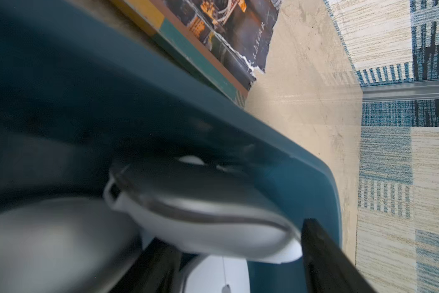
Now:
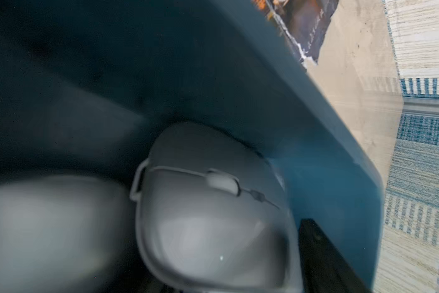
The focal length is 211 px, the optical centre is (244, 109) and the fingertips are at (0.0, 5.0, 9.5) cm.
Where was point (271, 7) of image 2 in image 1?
[210, 27]
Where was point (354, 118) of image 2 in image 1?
[316, 114]
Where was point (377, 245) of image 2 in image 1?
[338, 228]
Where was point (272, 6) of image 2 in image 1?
[212, 27]
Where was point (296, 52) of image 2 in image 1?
[243, 64]
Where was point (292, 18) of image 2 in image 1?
[233, 34]
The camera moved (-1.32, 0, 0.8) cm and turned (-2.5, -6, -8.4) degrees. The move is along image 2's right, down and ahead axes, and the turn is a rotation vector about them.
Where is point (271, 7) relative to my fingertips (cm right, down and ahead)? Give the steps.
Match in image 1: (210, 27)
Lens distortion: small
With the camera's turn undone = (210, 27) rotated by (2.5, 6, 8.4) degrees = (245, 14)
Disparity in x = 245 - 271 = -26 px
Pixels from centre = 245 - 244 = 1 px
Depth = (focal length * move right - pixels from centre * move ahead) / disparity = (211 * (-1.32) - 1 * 0.8) / (-26) = (-278.52 - 0.8) / (-26) = -279.32 / (-26) = 10.7 cm
Right of the camera ≈ 1.4 cm
Down from the camera ≈ -4.9 cm
Offset = (right, down, depth) - fingertips = (1.4, -4.9, 10.7) - (0.0, 5.0, 9.5) = (1.4, -9.9, 1.2) cm
Between the fingers? no
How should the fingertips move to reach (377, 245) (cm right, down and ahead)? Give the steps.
Match in image 1: (338, 228)
Lens distortion: small
With the camera's turn undone = (338, 228) rotated by (2.5, 6, 8.4) degrees = (344, 236)
Disparity in x = 344 - 377 = -33 px
Pixels from centre = 344 - 244 = 100 px
Depth = (focal length * move right - pixels from centre * move ahead) / disparity = (211 * (-1.32) - 100 * 0.8) / (-33) = (-278.52 - 80) / (-33) = -358.52 / (-33) = 10.9 cm
Right of the camera ≈ 6.9 cm
Down from the camera ≈ 6.6 cm
Offset = (right, down, depth) - fingertips = (6.9, 6.6, 10.9) - (0.0, 5.0, 9.5) = (6.9, 1.6, 1.4) cm
Between the fingers? no
